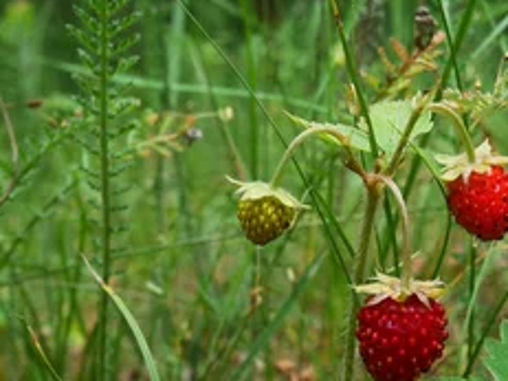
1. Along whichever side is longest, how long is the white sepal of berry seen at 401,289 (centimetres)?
1.2 cm
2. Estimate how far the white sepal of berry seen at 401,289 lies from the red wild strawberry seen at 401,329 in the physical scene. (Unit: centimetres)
0.7 cm
